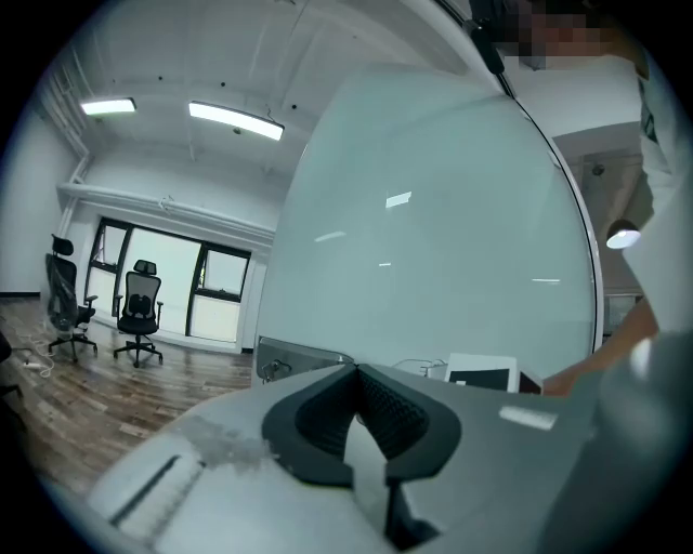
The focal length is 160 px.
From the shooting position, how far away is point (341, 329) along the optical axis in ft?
0.85

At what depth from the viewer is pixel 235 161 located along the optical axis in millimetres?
2087

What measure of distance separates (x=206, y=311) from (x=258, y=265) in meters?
1.11

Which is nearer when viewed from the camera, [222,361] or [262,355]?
[262,355]

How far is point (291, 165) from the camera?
2310 millimetres

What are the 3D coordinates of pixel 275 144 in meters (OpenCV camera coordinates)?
(-1.081, -1.988, 1.896)

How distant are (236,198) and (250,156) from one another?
746mm

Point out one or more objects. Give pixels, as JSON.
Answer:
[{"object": "door", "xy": [433, 271]}]

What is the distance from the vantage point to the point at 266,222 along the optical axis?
2458 mm

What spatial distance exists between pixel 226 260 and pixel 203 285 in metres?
0.55

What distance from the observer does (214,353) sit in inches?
72.96

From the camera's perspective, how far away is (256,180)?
91.83 inches

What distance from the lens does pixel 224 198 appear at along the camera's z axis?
2056 millimetres

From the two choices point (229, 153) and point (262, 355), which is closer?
point (262, 355)

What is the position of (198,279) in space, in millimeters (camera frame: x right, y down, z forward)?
(-2329, 18, 2015)

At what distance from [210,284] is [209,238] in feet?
2.34

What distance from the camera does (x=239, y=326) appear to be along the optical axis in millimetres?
2173

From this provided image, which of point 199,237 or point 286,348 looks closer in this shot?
point 286,348
